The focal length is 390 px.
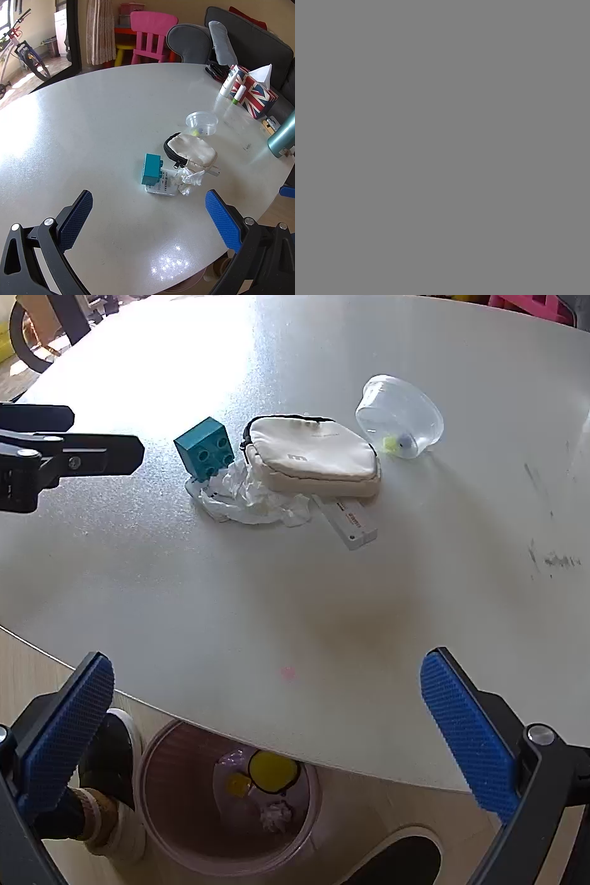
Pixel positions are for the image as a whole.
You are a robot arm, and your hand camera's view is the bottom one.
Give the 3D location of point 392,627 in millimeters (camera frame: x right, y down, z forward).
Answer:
(51, 20, 201)

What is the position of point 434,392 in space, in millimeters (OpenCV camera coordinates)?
(123, -165, 287)

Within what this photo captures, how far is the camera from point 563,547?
8.11 inches

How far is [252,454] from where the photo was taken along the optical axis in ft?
0.691

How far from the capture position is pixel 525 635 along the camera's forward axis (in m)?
0.187

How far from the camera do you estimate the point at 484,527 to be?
0.221 meters

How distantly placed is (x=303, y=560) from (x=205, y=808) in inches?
19.44

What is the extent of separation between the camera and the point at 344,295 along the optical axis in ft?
1.335

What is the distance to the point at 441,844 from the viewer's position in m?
0.480

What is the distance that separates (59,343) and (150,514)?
1723 mm

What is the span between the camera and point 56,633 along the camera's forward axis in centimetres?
22.4

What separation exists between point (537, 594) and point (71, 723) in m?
0.229

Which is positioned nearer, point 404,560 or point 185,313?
point 404,560

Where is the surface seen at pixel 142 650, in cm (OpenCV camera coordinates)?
(-8.8, 3.7, 21.2)

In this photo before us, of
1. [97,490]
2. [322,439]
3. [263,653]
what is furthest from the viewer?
[97,490]

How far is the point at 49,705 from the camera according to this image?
80mm

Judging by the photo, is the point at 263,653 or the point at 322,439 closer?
the point at 263,653

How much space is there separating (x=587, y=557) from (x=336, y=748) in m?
0.195

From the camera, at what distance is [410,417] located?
0.222 meters

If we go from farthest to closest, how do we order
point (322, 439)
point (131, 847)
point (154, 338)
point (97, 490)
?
point (131, 847) → point (154, 338) → point (97, 490) → point (322, 439)

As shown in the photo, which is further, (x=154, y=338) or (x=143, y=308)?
(x=143, y=308)

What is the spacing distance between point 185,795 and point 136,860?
0.196m

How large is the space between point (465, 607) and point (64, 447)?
209mm
